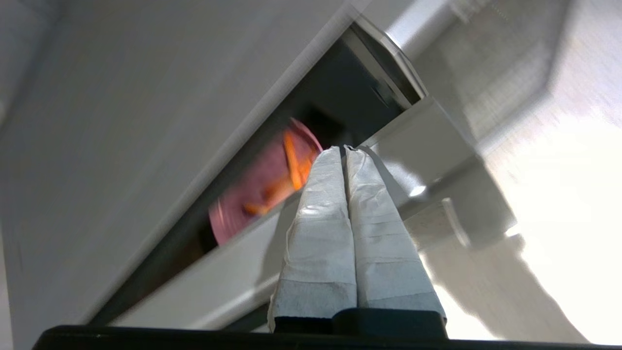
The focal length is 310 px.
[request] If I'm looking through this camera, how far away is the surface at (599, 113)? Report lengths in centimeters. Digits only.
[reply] 30.1
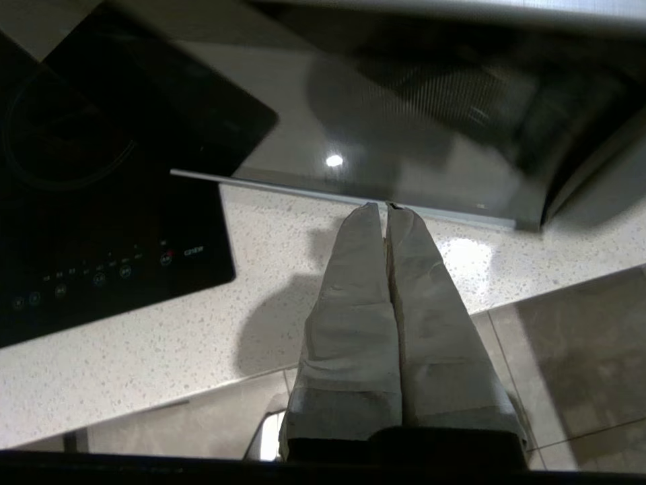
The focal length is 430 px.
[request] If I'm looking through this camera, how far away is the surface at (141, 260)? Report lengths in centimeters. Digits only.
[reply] 45.3
